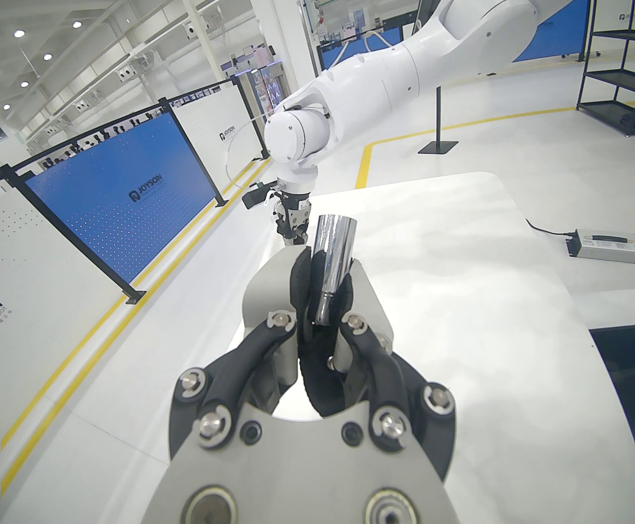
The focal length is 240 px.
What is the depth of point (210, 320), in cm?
148.0
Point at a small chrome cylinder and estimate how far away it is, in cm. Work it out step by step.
Pixel: (331, 261)
Edge pixels: (322, 325), (338, 215)
Size in pixels = sqrt((338 - 322)**2 + (325 - 215)**2) = 111 px
Real size ~ 5.1 cm
Distance from the camera = focal length * real size / size in pixels = 240 * 5.1 / 111 = 11.0 cm
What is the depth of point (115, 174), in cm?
184.1
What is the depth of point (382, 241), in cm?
58.1
